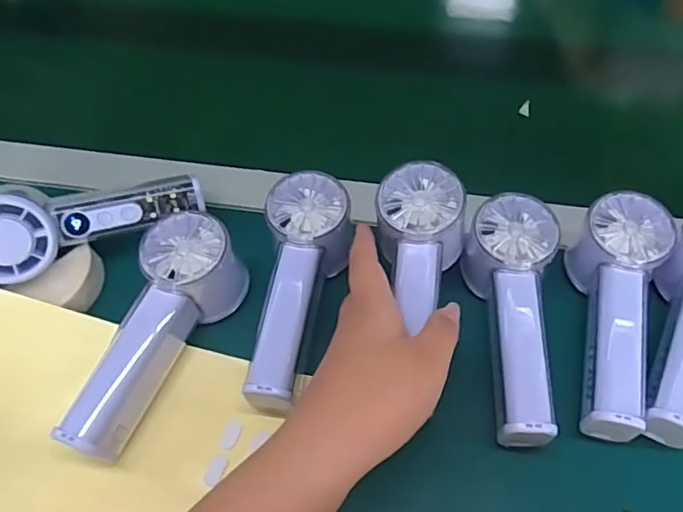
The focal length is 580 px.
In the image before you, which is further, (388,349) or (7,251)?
(7,251)

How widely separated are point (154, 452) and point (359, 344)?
6.48 inches

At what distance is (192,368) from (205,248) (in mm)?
79

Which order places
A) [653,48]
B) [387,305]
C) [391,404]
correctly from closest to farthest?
[391,404] → [387,305] → [653,48]

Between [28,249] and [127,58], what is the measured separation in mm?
969

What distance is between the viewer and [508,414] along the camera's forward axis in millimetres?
317

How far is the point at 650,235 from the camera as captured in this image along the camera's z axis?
35.7cm

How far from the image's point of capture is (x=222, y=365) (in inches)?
15.81

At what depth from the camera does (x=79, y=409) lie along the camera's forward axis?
0.329 m

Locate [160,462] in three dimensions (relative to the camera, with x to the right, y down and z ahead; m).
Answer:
(-0.113, 0.129, 0.370)

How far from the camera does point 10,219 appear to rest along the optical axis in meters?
0.382

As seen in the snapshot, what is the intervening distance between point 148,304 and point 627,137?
4.065 ft

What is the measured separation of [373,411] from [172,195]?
0.789 feet

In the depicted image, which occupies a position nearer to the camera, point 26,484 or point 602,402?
point 602,402

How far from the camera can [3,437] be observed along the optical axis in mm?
373

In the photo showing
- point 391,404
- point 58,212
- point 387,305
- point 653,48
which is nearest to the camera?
point 391,404

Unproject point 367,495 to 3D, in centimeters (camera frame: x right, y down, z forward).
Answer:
(1.5, 14.0, 33.6)

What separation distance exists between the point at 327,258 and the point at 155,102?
3.695 feet

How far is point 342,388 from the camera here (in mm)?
274

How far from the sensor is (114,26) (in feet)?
3.745

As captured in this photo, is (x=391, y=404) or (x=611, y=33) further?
(x=611, y=33)

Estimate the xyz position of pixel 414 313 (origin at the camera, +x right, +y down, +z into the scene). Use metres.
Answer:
(0.043, 0.033, 0.333)

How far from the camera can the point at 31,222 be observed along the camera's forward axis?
386mm
